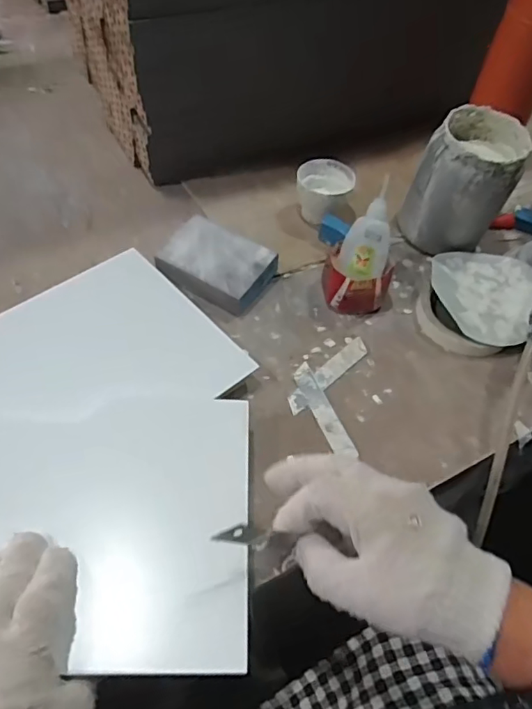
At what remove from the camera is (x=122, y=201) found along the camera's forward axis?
596 mm

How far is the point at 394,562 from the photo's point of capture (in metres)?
0.29

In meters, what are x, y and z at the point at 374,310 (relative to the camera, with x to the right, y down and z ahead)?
(0.104, -0.043, 0.521)

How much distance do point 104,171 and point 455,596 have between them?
55.9 centimetres

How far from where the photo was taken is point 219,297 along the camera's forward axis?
0.50 m

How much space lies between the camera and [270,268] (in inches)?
20.52

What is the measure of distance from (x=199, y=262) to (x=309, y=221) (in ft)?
0.49

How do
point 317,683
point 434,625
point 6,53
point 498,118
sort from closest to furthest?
1. point 434,625
2. point 317,683
3. point 498,118
4. point 6,53

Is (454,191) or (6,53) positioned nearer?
(454,191)

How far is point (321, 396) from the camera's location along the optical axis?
1.513 feet

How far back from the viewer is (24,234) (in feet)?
1.79

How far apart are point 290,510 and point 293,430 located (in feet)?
0.40

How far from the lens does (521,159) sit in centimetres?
49.6

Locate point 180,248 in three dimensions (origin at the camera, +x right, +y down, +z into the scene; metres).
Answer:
(-0.082, -0.101, 0.515)

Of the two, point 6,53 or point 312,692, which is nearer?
point 312,692

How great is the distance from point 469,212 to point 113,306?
0.35 m

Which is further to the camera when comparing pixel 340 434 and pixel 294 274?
pixel 294 274

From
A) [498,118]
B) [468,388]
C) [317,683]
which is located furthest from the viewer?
[498,118]

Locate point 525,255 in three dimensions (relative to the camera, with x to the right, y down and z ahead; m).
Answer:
(0.265, -0.101, 0.551)

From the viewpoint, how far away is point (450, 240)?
563mm

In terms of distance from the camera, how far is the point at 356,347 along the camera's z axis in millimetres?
495

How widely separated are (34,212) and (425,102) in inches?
19.79

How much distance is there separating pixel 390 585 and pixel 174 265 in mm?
336
